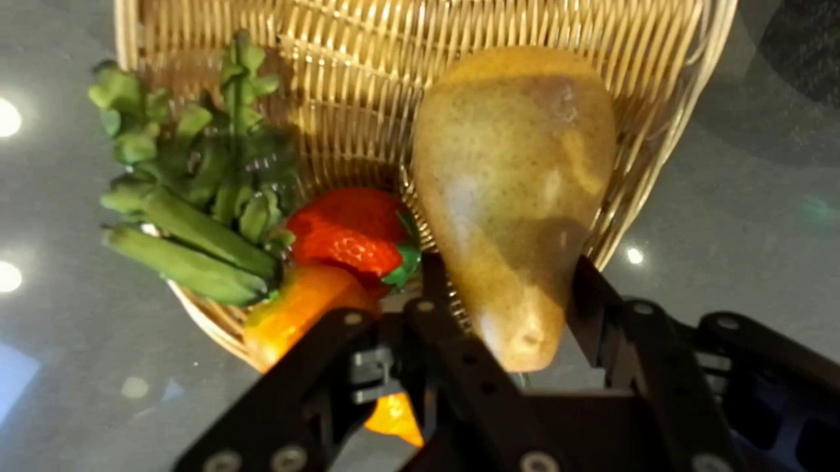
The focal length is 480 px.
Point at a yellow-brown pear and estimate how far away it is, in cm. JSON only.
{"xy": [519, 151], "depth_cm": 13.0}
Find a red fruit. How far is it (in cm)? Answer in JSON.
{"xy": [351, 229], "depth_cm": 16.3}
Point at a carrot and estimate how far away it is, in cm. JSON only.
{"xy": [308, 305], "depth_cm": 13.8}
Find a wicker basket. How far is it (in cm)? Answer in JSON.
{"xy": [341, 71], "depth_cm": 17.6}
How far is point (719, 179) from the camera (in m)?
0.236
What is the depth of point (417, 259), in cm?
17.2
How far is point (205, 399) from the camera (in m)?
0.254
